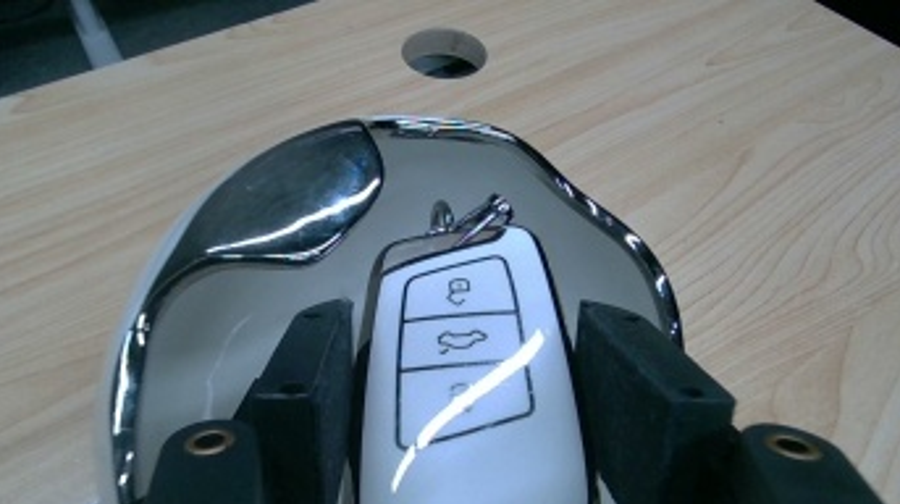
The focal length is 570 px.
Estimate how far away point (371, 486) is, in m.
0.092
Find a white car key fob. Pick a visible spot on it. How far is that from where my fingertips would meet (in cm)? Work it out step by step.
Where the fingertips would meet: at (458, 353), depth ~ 11.4 cm
White car key fob: at (473, 489), depth ~ 9.1 cm
Forward = object depth - fingertip depth = 9.1 - 11.4 = -2.3 cm
Right of the fingertips ~ 0.1 cm
Down from the fingertips ~ 2.0 cm
Distance = sqrt(forward**2 + right**2 + down**2) = sqrt((-2.3)**2 + 0.1**2 + 2.0**2) = 3.0 cm
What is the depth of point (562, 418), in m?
0.096
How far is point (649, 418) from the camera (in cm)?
7.8
